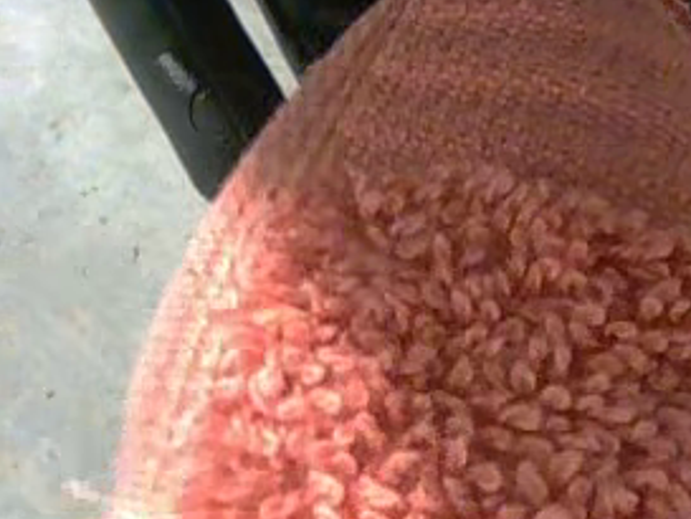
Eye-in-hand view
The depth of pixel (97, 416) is 67.6cm.
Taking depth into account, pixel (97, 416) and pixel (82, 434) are 1.4cm apart.
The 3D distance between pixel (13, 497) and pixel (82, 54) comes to 30.0cm.
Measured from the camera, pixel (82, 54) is 73.1cm away.
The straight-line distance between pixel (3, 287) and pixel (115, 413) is 11.4cm.
